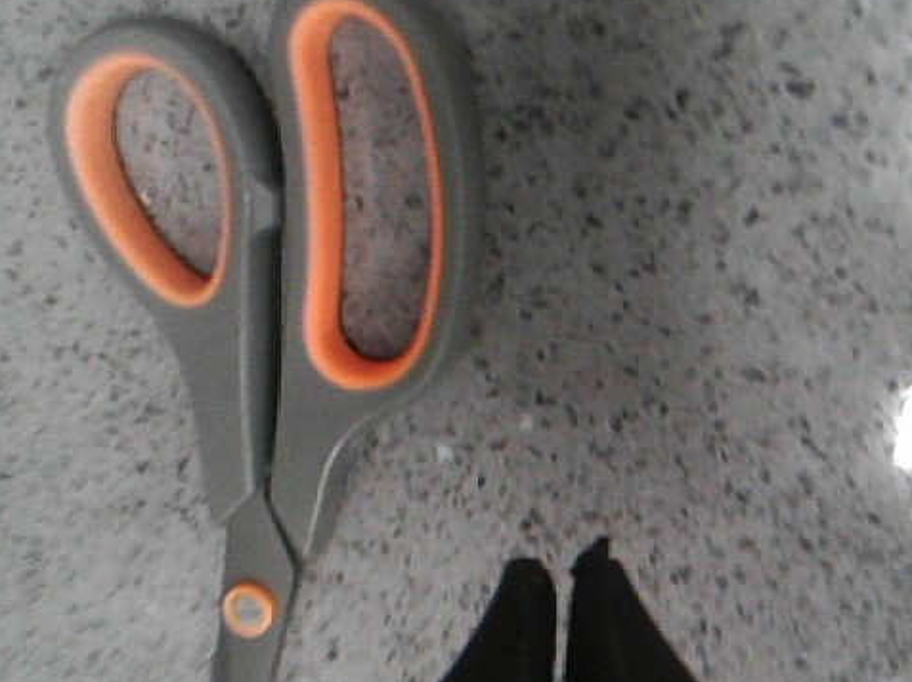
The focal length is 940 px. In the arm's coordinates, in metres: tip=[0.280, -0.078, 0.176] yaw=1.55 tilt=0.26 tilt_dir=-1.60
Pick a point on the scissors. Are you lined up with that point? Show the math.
Scissors: at (283, 390)
Spot straight below the gripper: (640, 442)
Gap right in the image: about -0.064 m
Gap up in the image: about 0.006 m
Image right, in the arm's axes = (cos(yaw), sin(yaw)) = (cos(1.55), sin(1.55)) = (0.021, 1.000)
Image up, in the arm's axes = (-sin(yaw), cos(yaw)) = (-1.000, 0.021)
Move = gap right * image right + gap up * image up = -0.064 * (0.021, 1.000) + 0.006 * (-1.000, 0.021) = (-0.007, -0.064) m
New position = tip + move = (0.280, -0.078) + (-0.007, -0.064) = (0.273, -0.142) m
Length of the move = sqrt((-0.007)^2 + (-0.064)^2) = 0.064 m
Lined up (within 0.02 m)? 0.064 >= 0.02, so no
